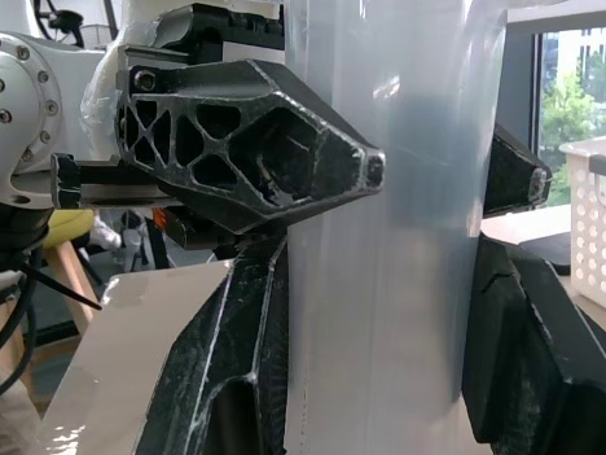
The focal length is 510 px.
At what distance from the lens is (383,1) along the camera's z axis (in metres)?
0.070

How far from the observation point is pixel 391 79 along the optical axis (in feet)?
0.232

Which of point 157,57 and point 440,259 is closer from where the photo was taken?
point 440,259

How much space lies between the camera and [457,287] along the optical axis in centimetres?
8.0

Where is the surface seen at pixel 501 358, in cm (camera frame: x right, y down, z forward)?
(2.7, 1.8, 6.9)

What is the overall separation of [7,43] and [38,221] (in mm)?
80

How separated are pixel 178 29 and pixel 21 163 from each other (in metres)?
0.120

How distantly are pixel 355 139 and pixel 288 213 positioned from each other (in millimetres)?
20

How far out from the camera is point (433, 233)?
7.6 centimetres

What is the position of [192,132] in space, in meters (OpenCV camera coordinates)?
(-0.018, -0.016, 0.085)

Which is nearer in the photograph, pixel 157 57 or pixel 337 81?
pixel 337 81

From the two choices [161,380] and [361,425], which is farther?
[361,425]

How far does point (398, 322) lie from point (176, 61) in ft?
0.245

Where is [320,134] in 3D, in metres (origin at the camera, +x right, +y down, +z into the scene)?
(0.002, -0.013, 0.070)

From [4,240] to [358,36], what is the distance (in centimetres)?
21.4

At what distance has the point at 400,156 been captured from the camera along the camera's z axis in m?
0.073

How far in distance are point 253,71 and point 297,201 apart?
0.022 metres

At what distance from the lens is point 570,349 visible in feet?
0.197

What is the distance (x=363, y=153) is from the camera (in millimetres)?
65

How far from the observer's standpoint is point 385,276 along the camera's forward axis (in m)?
0.078

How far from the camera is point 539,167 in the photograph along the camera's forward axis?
0.095 m
